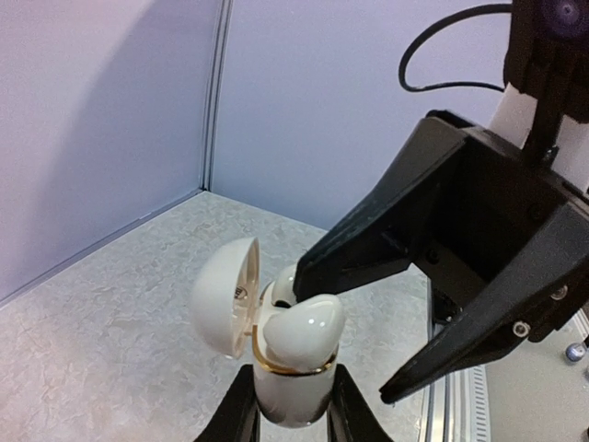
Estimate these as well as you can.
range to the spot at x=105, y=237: 66 centimetres.
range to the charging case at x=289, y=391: 7 centimetres.
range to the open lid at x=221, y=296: 8 centimetres.
